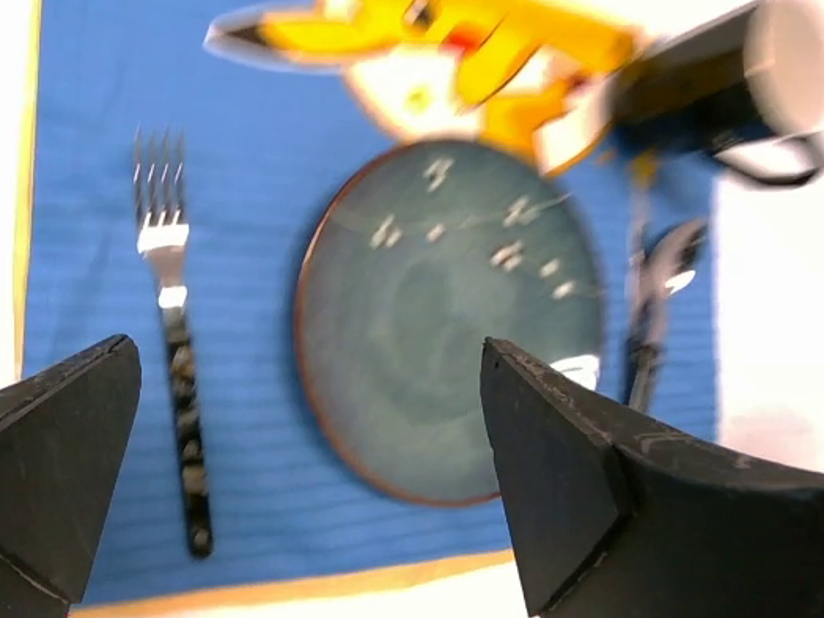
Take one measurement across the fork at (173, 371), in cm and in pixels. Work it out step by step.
Physical size ≈ 19.3 cm
Edge pixels: (156, 137), (184, 519)
Size in the image = √((184 − 156)² + (519 − 137)²) = 383 px
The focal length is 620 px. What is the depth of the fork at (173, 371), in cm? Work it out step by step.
Depth = focal length × physical size ÷ size in the image = 620 × 19.3 ÷ 383 = 31.2 cm
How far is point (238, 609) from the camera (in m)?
0.32
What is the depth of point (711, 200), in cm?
47.8
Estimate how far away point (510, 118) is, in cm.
40.1
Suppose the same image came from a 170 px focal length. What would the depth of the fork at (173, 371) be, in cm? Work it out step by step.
Depth = focal length × physical size ÷ size in the image = 170 × 19.3 ÷ 383 = 8.6 cm
